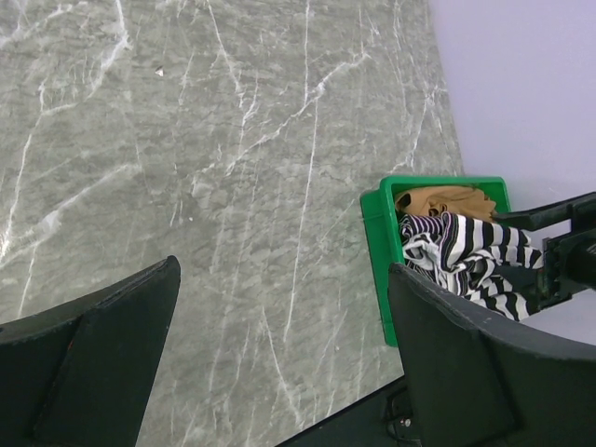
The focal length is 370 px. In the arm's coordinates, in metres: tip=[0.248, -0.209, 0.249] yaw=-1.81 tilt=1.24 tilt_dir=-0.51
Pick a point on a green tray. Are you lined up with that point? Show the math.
Green tray: at (377, 205)
Going straight down, the gripper lands at: (130, 296)
Offset right in the picture ≈ 0.293 m
Offset up in the picture ≈ 0.137 m
Picture right, in the arm's axes = (cos(yaw), sin(yaw)) = (cos(-1.81), sin(-1.81)) = (-0.237, -0.972)
Picture up, in the arm's axes = (-sin(yaw), cos(yaw)) = (0.972, -0.237)
Move = offset right × picture right + offset up × picture up = 0.293 × (-0.237, -0.972) + 0.137 × (0.972, -0.237) = (0.064, -0.317) m
Goal = tip + move = (0.248, -0.209) + (0.064, -0.317) = (0.312, -0.526) m
Distance to move = √(0.064² + (-0.317)²) = 0.323 m
Lined up (within 0.02 m)? 0.323 ≥ 0.02, so no
